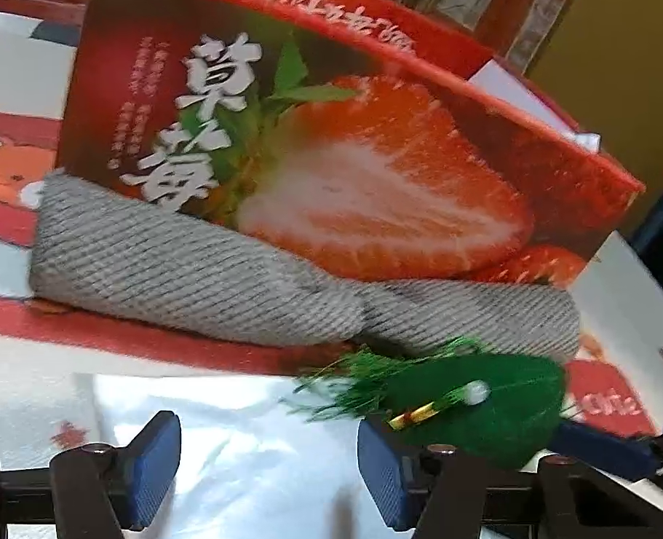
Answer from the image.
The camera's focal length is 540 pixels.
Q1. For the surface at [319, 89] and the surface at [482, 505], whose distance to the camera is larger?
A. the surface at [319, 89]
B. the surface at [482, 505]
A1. A

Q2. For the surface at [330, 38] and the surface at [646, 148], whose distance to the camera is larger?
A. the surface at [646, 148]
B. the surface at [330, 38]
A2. A

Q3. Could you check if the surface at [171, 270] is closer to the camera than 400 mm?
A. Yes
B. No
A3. A

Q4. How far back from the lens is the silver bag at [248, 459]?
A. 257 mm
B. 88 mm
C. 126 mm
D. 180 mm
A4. D

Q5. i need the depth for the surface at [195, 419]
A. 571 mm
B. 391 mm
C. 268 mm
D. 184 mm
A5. D

